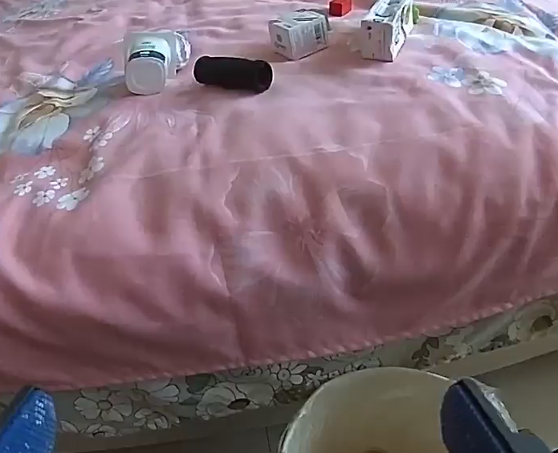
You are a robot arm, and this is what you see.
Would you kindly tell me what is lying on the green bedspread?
The bedspread is actually pink rather than green, and several small items, including a white bottle and a black cylinder, are lying on it.
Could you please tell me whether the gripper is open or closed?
The gripper is open.
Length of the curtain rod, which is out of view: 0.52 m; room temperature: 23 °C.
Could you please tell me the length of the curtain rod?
The curtain rod is 0.52 m long.
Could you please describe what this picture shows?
A bed with a pink floral cover has a white bottle, a black cylinder, small boxes and a red object on it, with a round, light-coloured container in front of the bed and gripper fingers at the lower edges.
What's the depth of the small red cube @ (x=340, y=5) in this frame?
~654 millimeters
From the camera, how far is the spot at pixel (x=32, y=236)?
~382 millimeters
